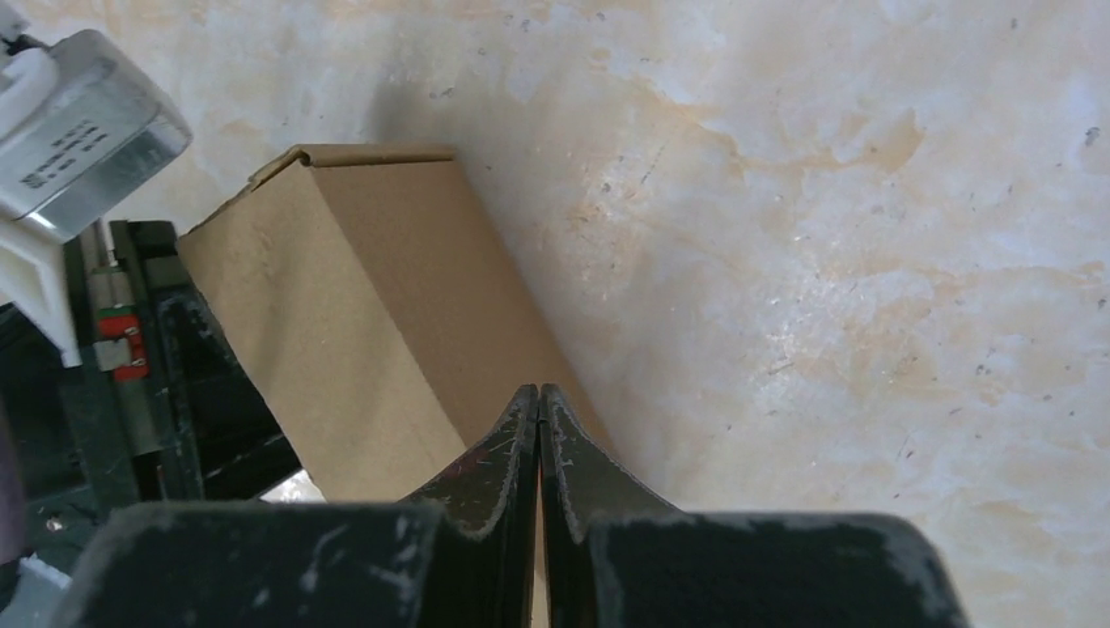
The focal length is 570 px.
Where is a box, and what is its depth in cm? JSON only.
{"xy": [348, 262], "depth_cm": 14.7}
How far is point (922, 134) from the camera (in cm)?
19.1
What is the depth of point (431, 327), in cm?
16.1
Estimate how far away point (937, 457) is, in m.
0.217
